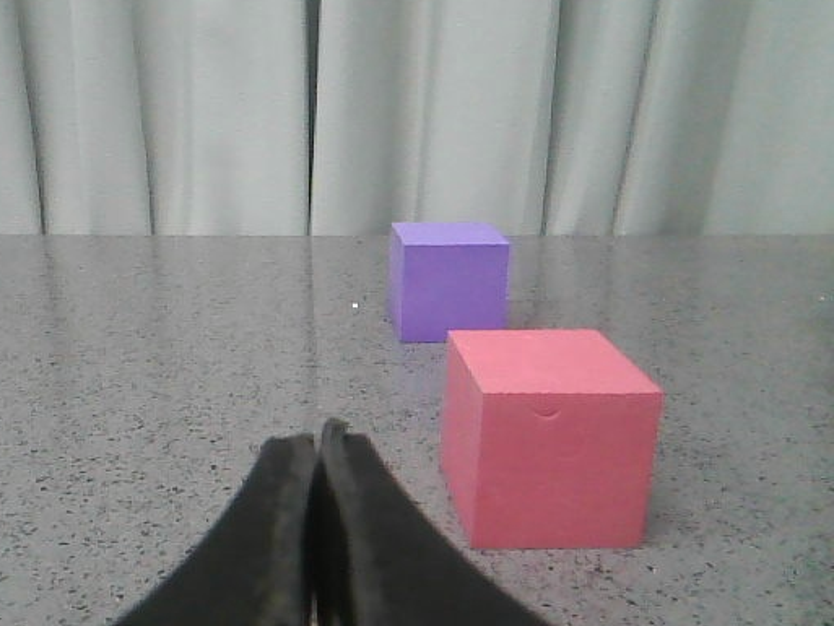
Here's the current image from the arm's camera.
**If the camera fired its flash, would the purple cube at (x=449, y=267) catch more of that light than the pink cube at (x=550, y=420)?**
no

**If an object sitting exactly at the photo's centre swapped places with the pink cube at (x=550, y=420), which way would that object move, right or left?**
right

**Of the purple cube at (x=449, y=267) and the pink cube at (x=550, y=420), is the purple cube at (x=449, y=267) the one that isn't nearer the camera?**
yes

